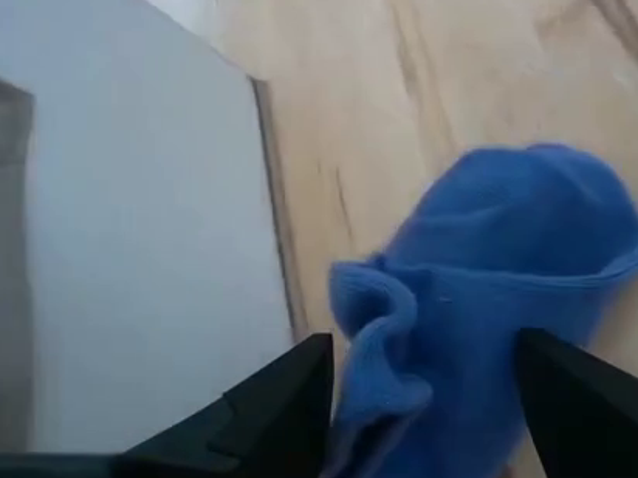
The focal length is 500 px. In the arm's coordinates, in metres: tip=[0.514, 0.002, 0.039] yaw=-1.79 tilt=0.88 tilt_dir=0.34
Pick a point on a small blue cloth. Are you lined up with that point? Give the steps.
Small blue cloth: pixel (510, 291)
Spot straight below the gripper: (434, 353)
Gap right in the image ≈ 0.018 m
Gap up in the image ≈ 0.011 m
Image right, in the arm's axes = (cos(yaw), sin(yaw)) = (cos(-1.79), sin(-1.79)) = (-0.217, -0.976)
Image up, in the arm's axes = (-sin(yaw), cos(yaw)) = (0.976, -0.217)
Move = gap right · image right + gap up · image up = 0.018 · (-0.217, -0.976) + 0.011 · (0.976, -0.217) = (0.007, -0.020) m
New position = tip + move = (0.514, 0.002) + (0.007, -0.020) = (0.521, -0.018) m
Distance to move = √(0.007² + (-0.020)²) = 0.021 m
Lined up (within 0.02 m)? 0.021 ≥ 0.02, so no
